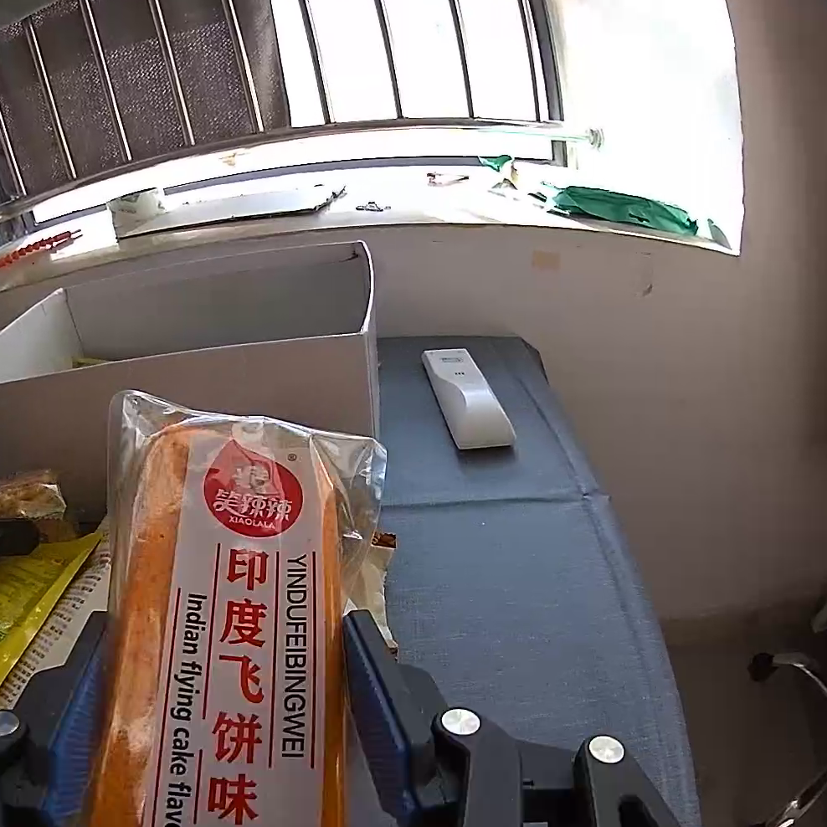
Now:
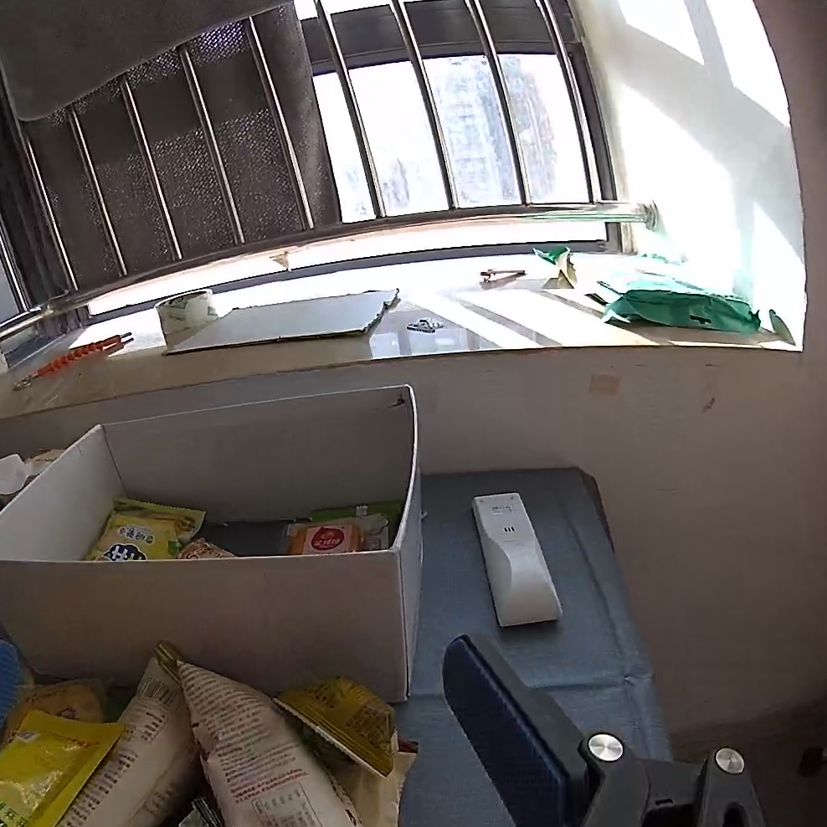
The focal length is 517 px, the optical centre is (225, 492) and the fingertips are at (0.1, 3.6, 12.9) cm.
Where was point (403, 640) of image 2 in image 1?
[371, 427]
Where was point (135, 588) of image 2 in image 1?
[106, 394]
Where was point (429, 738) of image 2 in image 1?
[404, 539]
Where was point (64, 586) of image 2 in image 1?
[38, 403]
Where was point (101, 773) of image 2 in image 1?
[83, 574]
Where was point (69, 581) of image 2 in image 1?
[44, 396]
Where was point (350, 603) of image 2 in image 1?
[316, 380]
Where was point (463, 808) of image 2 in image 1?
[446, 598]
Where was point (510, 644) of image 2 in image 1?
[467, 464]
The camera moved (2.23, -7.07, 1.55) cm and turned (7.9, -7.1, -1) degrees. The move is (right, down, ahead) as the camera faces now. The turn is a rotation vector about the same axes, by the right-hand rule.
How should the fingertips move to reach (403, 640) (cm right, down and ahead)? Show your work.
Match in image 1: (371, 427)
Lens distortion: too large to triangulate
Depth by eye ≈ 25.1 cm
Right of the camera ≈ 9.3 cm
Down from the camera ≈ 7.8 cm
Offset = (right, down, depth) − fingertips = (9.3, 7.8, 25.1) − (0.1, 3.6, 12.9) = (9.2, 4.2, 12.2) cm
Between the fingers? no
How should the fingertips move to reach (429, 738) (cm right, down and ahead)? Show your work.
Match in image 1: (404, 539)
Lens distortion: too large to triangulate
Depth by eye ≈ 25.3 cm
Right of the camera ≈ 11.6 cm
Down from the camera ≈ 14.0 cm
Offset = (right, down, depth) − fingertips = (11.6, 14.0, 25.3) − (0.1, 3.6, 12.9) = (11.5, 10.4, 12.4) cm
Between the fingers? no
